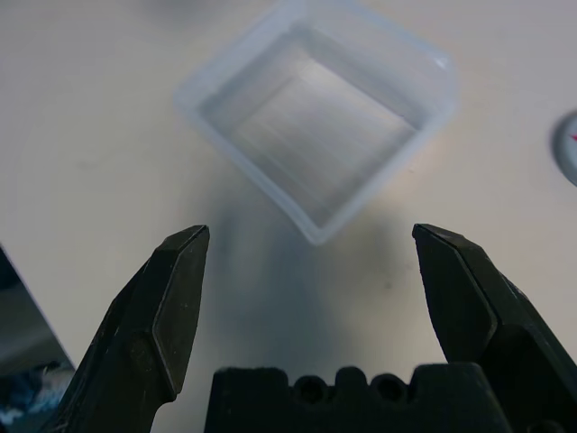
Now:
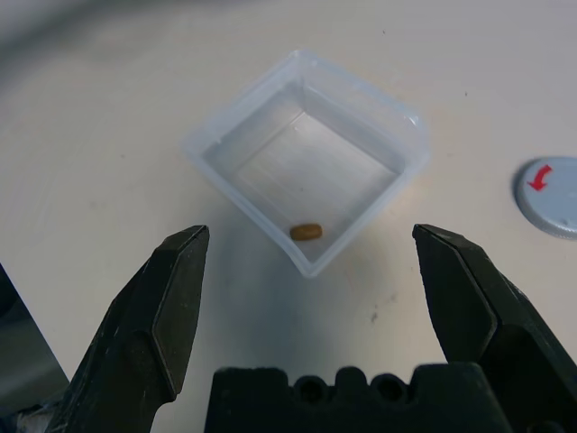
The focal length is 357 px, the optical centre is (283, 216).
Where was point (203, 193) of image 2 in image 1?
[201, 153]
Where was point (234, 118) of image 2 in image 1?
[234, 68]
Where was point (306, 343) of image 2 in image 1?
[313, 315]
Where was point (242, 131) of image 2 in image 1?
[243, 82]
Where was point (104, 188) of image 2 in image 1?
[96, 148]
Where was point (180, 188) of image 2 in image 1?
[177, 148]
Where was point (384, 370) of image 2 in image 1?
[398, 345]
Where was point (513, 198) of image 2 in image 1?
[552, 155]
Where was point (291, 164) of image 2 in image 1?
[297, 119]
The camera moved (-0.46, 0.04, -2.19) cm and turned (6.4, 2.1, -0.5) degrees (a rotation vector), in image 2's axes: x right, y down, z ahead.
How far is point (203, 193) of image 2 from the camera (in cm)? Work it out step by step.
Match in image 1: (201, 153)
Lens distortion: small
With the camera's turn undone = (201, 153) rotated by (-6.4, -2.1, 0.5) degrees = (189, 192)
Disparity in x = 189 − 203 = -14 px
Pixels from centre = 189 − 283 = -94 px
Depth = (focal length × move right − pixels from centre × move ahead) ÷ disparity = (357 × (-0.46) − (-94) × (-2.19)) ÷ (-14) = (-164.22 − 205.86) ÷ (-14) = -370.08 ÷ (-14) = 26.4 cm
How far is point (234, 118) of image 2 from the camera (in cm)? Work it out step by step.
Match in image 1: (234, 68)
Lens distortion: small
With the camera's turn undone = (234, 68) rotated by (-6.4, -2.1, 0.5) degrees = (224, 112)
Disparity in x = 224 − 234 = -10 px
Pixels from centre = 224 − 283 = -59 px
Depth = (focal length × move right − pixels from centre × move ahead) ÷ disparity = (357 × (-0.46) − (-59) × (-2.19)) ÷ (-10) = (-164.22 − 129.21) ÷ (-10) = -293.43 ÷ (-10) = 29.3 cm
